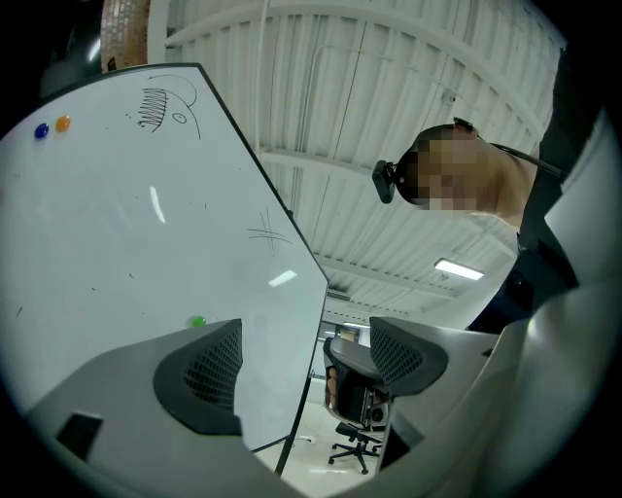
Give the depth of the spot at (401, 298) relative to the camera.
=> It's 3.523 m away.
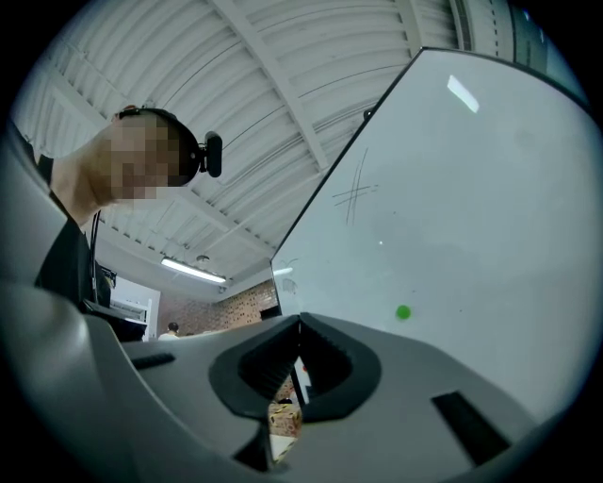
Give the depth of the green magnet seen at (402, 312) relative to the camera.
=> It's 0.244 m away.
